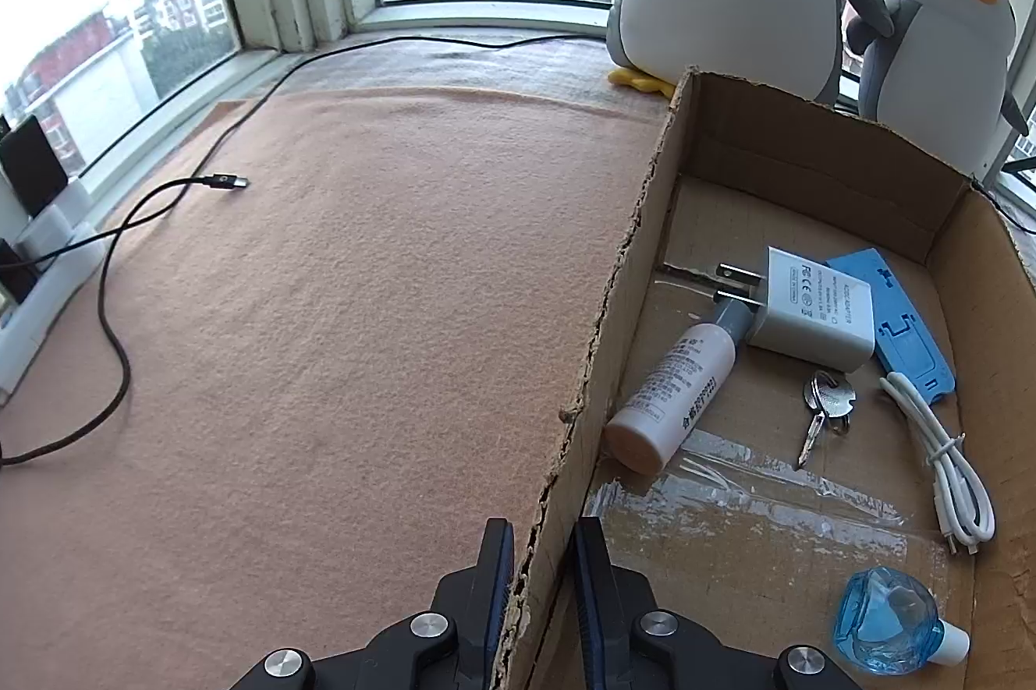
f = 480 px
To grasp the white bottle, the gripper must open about 2.0 centimeters.
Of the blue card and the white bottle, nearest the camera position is the white bottle.
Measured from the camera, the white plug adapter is 14.8 centimeters away.
